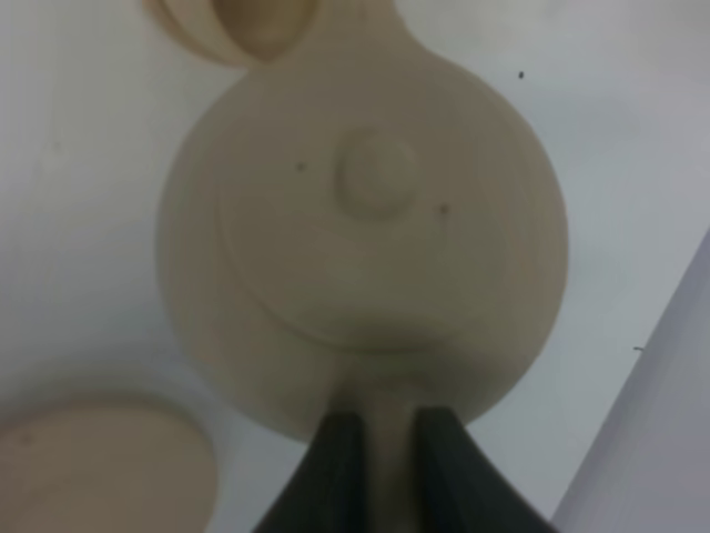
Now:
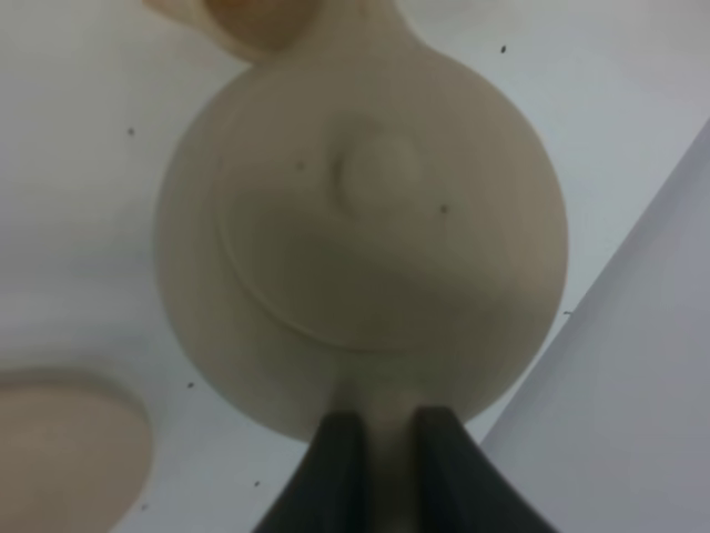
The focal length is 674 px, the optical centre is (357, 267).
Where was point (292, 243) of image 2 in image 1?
[308, 237]
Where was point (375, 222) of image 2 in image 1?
[384, 213]
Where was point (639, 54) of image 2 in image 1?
[667, 75]
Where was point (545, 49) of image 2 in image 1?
[564, 74]
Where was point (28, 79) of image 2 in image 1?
[81, 120]
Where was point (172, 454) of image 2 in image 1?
[234, 488]
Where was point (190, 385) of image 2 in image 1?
[246, 415]
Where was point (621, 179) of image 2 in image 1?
[673, 202]
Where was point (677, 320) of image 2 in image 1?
out of view
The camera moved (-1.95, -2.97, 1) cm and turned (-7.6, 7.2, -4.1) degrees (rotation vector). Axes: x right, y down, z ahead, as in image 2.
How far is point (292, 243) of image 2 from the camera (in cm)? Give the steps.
Same point in image 1: (308, 237)
Lens distortion: small
With the camera's turn undone = (308, 237) rotated by (7.6, -7.2, 4.1) degrees = (226, 138)
Disparity in y = 138 - 243 = -105 px
Pixels from centre = 138 - 267 = -129 px
Depth = (focal length * move down - pixels from centre * move ahead) / disparity = (674 * (-2.97) - (-129) * 1) / (-105) = (-2001.78 - (-129)) / (-105) = -1872.78 / (-105) = 17.8 cm
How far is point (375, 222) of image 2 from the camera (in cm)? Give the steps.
Same point in image 1: (384, 213)
Lens distortion: small
With the camera's turn undone = (384, 213) rotated by (7.6, -7.2, 4.1) degrees = (306, 120)
Disparity in y = 120 - 222 = -102 px
Pixels from centre = 120 - 267 = -147 px
Depth = (focal length * move down - pixels from centre * move ahead) / disparity = (674 * (-2.97) - (-147) * 1) / (-102) = (-2001.78 - (-147)) / (-102) = -1854.78 / (-102) = 18.2 cm
